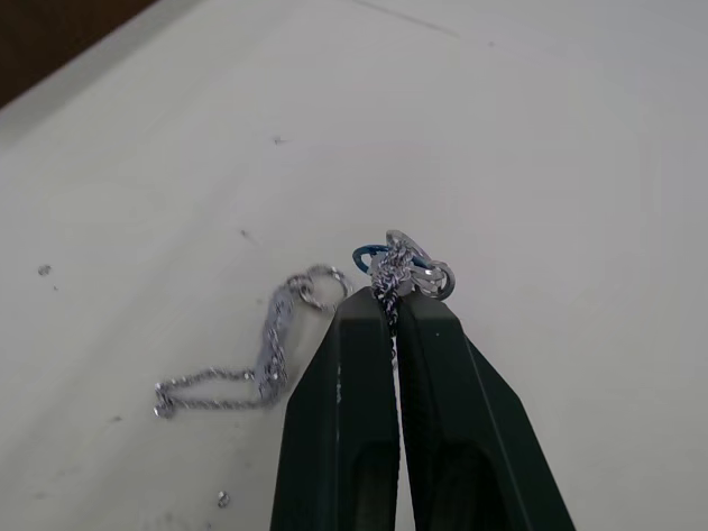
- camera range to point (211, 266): 15.8 cm
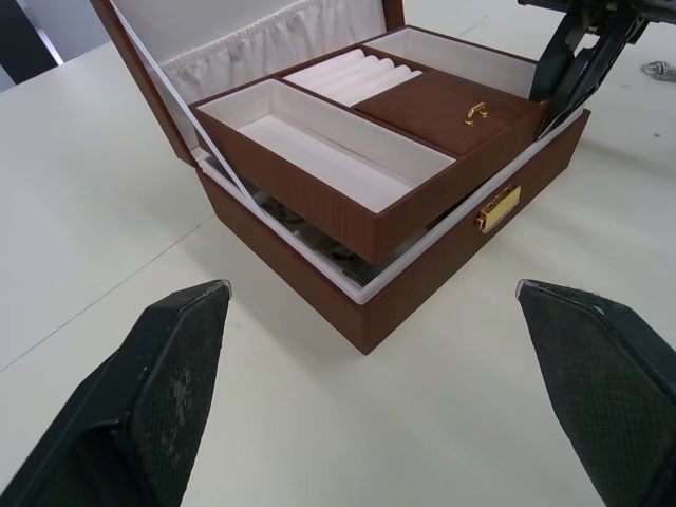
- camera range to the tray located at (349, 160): 24.0 cm
